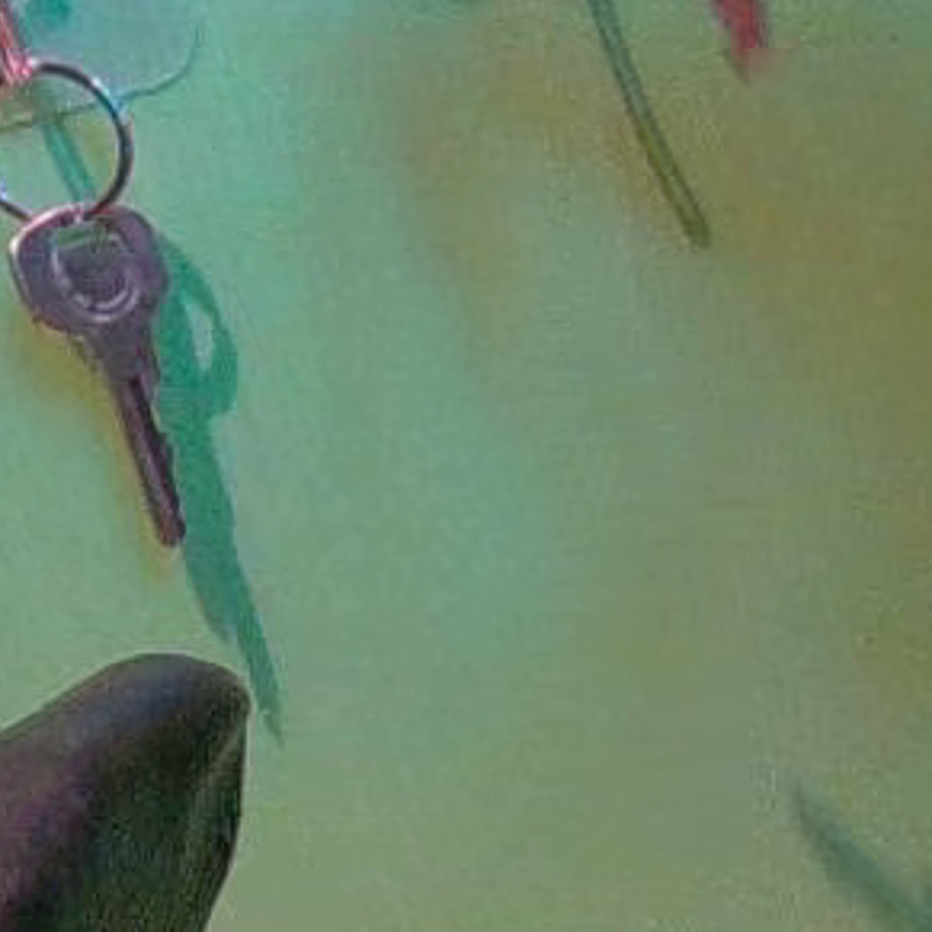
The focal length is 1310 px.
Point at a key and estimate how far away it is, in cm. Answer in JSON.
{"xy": [91, 273], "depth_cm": 18.9}
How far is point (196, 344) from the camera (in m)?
0.204
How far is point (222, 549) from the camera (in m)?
0.216
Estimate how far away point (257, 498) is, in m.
0.215
